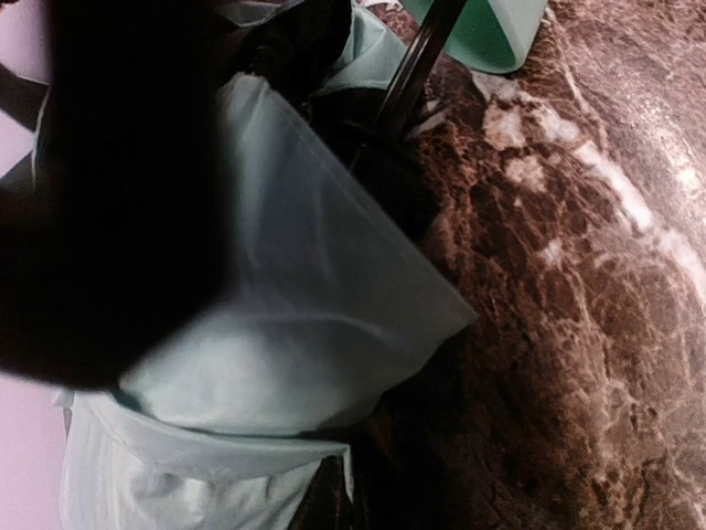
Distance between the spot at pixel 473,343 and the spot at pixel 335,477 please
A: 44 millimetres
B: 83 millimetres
A
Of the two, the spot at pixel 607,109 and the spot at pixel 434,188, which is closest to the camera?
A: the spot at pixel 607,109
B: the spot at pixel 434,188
A
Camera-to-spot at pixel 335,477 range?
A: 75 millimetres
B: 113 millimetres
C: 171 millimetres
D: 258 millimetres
A
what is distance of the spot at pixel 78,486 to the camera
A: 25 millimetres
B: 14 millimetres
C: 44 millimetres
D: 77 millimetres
D
